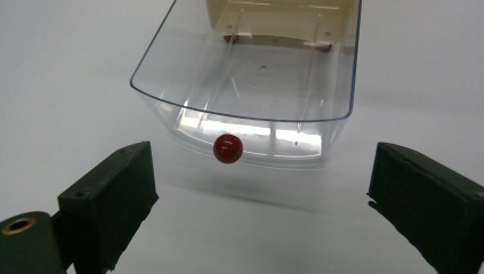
Ignore everything else; how wide is the red knob in m?
Answer:
0.017 m, roughly.
What's the camera depth reading for the red knob in m?
Answer:
Roughly 0.143 m.
